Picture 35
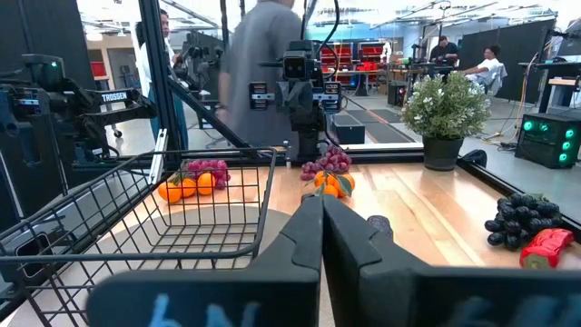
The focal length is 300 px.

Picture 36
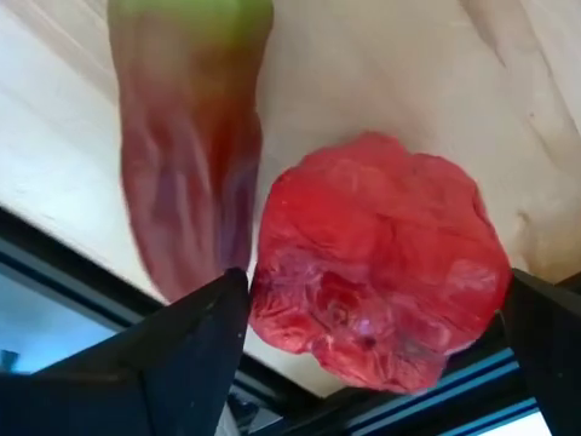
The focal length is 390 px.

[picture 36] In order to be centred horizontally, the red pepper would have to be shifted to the right.
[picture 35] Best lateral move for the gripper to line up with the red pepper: right.
